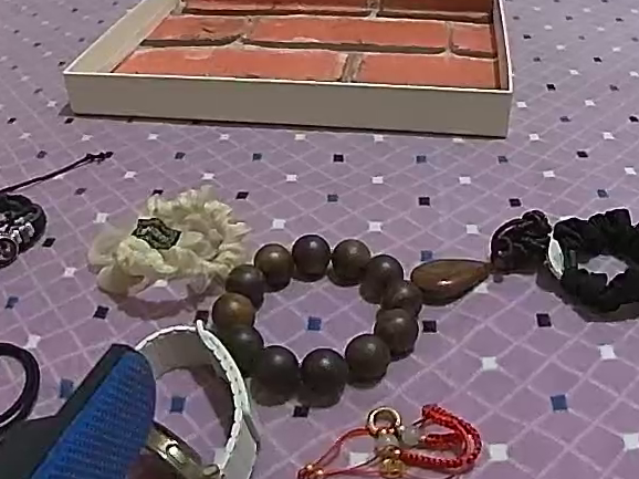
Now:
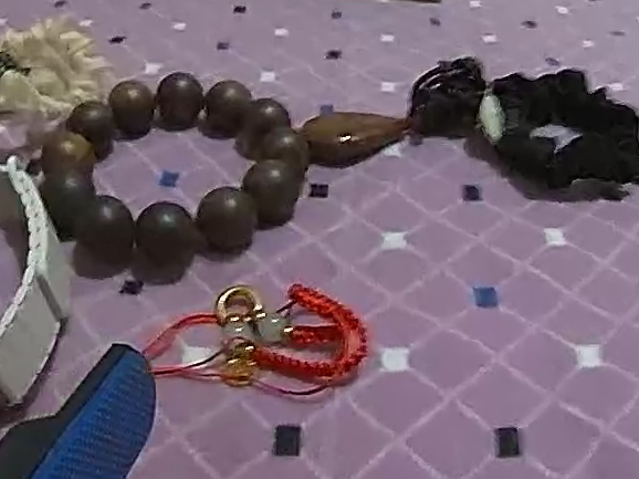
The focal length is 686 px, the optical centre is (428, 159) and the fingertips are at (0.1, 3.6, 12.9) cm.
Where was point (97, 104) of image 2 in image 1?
[249, 267]
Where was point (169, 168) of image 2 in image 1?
[312, 314]
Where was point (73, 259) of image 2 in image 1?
[252, 391]
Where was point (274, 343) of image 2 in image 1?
[413, 446]
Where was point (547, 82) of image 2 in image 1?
[598, 222]
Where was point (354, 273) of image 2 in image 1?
[464, 392]
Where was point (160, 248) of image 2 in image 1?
[321, 383]
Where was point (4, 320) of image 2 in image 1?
[227, 448]
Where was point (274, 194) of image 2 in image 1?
[401, 336]
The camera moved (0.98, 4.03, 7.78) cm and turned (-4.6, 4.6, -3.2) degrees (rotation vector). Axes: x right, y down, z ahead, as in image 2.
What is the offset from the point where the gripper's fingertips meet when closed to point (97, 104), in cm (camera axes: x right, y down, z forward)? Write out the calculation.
Same point in image 1: (249, 267)
Lens distortion: too large to triangulate
Depth by eye ≈ 22.7 cm
Right of the camera ≈ -12.0 cm
Down from the camera ≈ -2.0 cm
From the fingertips = (right, down, depth) - fingertips = (-12.0, -2.0, 22.7) - (0.1, 3.6, 12.9) = (-12.1, -5.6, 9.8) cm
Is that point where the fingertips would close? no
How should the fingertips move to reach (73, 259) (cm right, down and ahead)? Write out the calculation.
Same point in image 1: (252, 391)
Lens distortion: too large to triangulate
Depth by eye ≈ 19.1 cm
Right of the camera ≈ -11.1 cm
Down from the camera ≈ 3.1 cm
From the fingertips = (right, down, depth) - fingertips = (-11.1, 3.1, 19.1) - (0.1, 3.6, 12.9) = (-11.2, -0.5, 6.2) cm
Is that point where the fingertips would close? no
